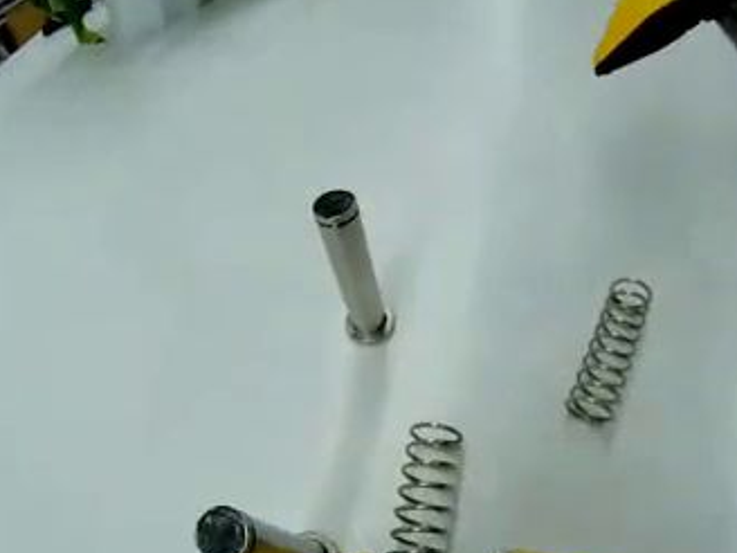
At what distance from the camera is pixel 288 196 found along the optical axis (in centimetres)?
22.0

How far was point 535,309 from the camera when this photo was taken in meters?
0.163

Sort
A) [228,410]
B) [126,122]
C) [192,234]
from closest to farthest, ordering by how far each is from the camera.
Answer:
[228,410]
[192,234]
[126,122]

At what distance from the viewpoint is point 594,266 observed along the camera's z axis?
0.557 ft

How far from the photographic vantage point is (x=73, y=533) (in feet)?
0.446

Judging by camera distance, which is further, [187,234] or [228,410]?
[187,234]

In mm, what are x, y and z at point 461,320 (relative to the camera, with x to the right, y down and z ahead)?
(33, 15, 165)

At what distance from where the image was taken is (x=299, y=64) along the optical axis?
312 millimetres

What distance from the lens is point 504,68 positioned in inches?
10.67

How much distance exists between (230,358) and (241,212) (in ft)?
0.256

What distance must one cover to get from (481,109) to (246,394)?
0.187 metres

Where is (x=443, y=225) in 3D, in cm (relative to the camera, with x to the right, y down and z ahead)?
(3.1, -2.1, 19.4)

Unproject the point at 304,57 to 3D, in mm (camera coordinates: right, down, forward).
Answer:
(-49, -159, 317)

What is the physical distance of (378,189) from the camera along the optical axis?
0.700 ft

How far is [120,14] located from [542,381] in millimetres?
569

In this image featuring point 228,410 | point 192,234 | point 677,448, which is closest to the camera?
point 677,448

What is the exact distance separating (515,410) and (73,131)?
395 mm

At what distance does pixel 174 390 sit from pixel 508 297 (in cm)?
13.0

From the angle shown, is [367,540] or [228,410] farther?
[228,410]

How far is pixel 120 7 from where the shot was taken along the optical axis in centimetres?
42.8

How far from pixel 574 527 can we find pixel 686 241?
13.1 centimetres

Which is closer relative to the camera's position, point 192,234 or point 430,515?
point 430,515

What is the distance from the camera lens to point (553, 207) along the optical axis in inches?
7.55
